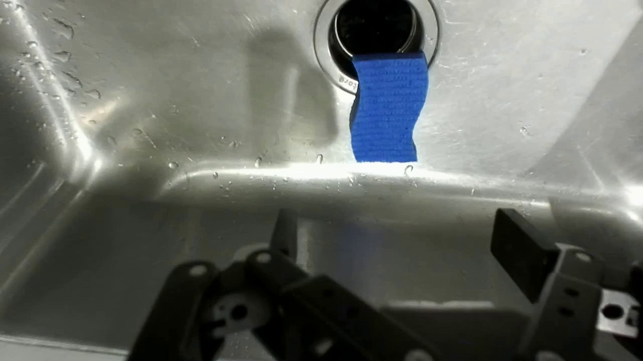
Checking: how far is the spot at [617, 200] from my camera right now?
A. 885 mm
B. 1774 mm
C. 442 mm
C.
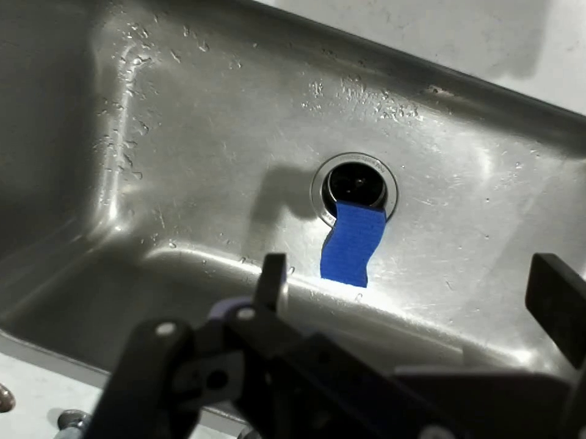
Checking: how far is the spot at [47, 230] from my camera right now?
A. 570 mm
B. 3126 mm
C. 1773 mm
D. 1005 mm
A.
